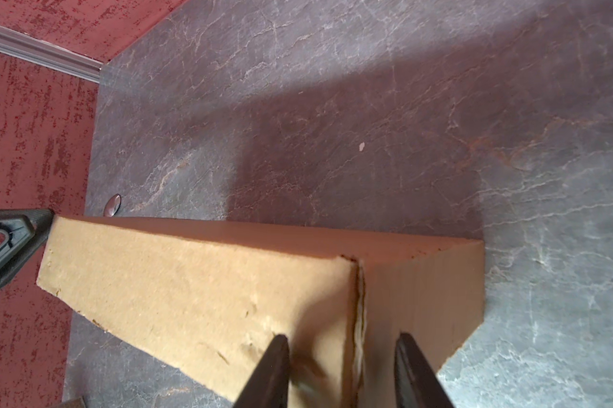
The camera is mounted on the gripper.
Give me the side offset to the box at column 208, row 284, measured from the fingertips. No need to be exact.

left 0.05 m

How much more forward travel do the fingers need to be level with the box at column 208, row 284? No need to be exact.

approx. 0.03 m

